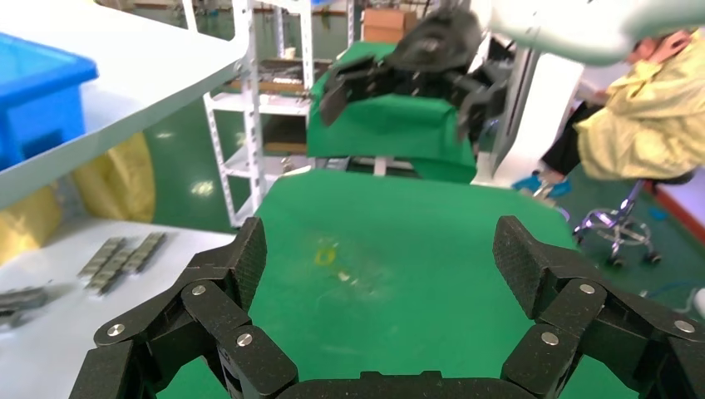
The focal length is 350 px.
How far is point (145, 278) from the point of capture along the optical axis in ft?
2.144

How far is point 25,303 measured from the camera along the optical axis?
59.3 centimetres

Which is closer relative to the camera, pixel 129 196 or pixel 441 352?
pixel 441 352

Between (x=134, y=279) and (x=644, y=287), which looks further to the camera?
(x=644, y=287)

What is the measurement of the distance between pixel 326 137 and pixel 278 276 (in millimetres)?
931

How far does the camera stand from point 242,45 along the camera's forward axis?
2.201 ft

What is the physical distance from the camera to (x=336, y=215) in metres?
0.695

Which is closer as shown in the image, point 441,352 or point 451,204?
point 441,352

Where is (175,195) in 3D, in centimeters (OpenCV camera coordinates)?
(-105.4, -2.3, 220.2)

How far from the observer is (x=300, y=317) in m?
0.524

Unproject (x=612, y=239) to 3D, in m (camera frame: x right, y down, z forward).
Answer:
(1.503, 0.228, 2.053)

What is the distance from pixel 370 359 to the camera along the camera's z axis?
48.2cm

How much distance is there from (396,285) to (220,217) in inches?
65.75

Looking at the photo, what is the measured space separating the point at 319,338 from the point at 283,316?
6.4cm

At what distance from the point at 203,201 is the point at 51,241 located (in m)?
1.451

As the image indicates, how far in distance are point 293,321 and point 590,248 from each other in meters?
2.110

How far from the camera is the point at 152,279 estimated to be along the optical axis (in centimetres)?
65.2

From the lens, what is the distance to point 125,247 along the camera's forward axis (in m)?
0.708

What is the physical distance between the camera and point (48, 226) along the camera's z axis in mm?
732

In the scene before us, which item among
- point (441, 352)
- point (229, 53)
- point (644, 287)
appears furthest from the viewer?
point (644, 287)

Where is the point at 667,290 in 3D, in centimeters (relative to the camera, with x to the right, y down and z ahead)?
(160.2, 45.6, 183.6)

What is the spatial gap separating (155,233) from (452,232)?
0.593 meters

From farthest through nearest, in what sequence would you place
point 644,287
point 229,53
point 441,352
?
1. point 644,287
2. point 229,53
3. point 441,352
